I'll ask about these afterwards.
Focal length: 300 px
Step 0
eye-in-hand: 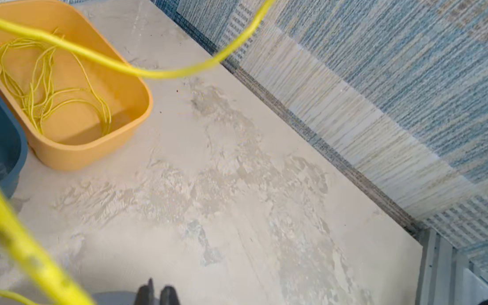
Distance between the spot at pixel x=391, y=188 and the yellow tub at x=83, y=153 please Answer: About 0.561 metres apart.
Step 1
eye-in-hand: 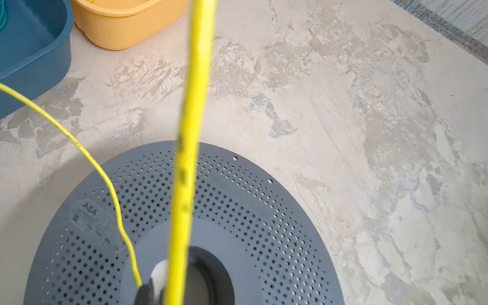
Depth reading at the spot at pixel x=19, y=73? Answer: It's about 0.202 metres away.
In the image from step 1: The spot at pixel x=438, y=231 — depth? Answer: I'd estimate 0.366 metres.
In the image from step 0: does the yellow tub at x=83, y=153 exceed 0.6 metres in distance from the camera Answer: Nope.
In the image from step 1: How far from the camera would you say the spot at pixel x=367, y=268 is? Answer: The depth is 0.319 metres.
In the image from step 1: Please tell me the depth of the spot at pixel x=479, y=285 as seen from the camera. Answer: Approximately 0.356 metres.
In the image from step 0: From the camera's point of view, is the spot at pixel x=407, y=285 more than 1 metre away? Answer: Nope.
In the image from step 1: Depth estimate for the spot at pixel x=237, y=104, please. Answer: I'd say 0.345 metres.
